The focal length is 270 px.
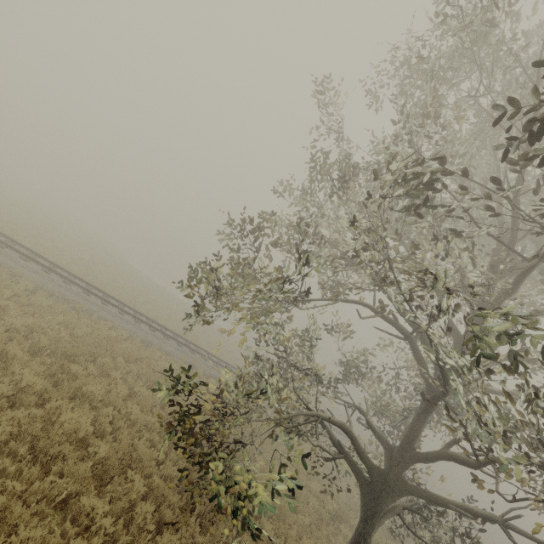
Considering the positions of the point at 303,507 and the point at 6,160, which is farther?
the point at 6,160

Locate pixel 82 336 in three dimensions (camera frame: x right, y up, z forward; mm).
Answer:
(-8425, -2846, 12062)

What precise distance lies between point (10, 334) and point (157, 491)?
664 centimetres

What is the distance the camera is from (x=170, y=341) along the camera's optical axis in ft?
59.0

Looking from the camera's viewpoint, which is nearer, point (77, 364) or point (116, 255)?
point (77, 364)

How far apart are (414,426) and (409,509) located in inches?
92.7

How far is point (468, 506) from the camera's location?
21.3 ft

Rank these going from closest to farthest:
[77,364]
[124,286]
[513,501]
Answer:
1. [513,501]
2. [77,364]
3. [124,286]

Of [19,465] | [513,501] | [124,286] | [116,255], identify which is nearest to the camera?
[513,501]

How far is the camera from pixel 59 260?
60.8 feet

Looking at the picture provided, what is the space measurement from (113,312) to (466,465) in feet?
55.1

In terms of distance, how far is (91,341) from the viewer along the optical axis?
10992 mm

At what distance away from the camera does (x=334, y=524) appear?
11.8 meters

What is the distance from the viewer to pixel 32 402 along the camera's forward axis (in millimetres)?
6562

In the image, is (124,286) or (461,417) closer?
(461,417)

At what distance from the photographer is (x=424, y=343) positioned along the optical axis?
8.02 m

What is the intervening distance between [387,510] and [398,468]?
133 centimetres

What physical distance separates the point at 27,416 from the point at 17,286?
8.08 m

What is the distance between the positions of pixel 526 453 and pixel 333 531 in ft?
32.9

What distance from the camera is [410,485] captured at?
6.98 metres

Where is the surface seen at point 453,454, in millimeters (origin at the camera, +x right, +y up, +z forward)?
(4384, -4404, 6570)

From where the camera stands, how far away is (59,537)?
15.1 feet

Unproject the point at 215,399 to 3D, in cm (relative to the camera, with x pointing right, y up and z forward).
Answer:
(-117, -265, 563)
